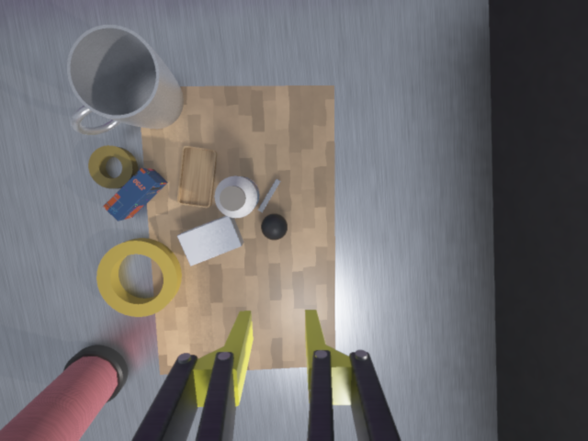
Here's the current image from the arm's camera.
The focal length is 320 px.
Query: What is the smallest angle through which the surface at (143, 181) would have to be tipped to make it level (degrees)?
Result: 0°.
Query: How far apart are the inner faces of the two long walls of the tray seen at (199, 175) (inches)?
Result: 1.7 inches.
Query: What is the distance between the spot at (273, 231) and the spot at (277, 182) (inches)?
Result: 2.9 inches.
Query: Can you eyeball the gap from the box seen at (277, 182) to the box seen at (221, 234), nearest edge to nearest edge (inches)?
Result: 1.5 inches.
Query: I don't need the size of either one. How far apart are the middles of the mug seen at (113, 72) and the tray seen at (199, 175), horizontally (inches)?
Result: 4.9 inches.
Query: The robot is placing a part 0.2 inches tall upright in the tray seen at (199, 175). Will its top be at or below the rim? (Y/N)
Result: Y.
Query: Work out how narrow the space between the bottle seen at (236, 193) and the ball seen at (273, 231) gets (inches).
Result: 0.8 inches.
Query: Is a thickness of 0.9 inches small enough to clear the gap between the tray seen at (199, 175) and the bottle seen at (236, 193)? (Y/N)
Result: N.
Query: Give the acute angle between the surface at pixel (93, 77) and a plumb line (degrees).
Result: 2°.
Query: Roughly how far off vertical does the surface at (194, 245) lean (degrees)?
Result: 90°.
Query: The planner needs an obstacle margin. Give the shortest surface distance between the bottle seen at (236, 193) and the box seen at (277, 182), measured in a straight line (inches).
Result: 0.2 inches.
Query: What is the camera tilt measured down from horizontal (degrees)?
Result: 82°.
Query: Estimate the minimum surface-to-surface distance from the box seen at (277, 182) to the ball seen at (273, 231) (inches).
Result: 0.3 inches.
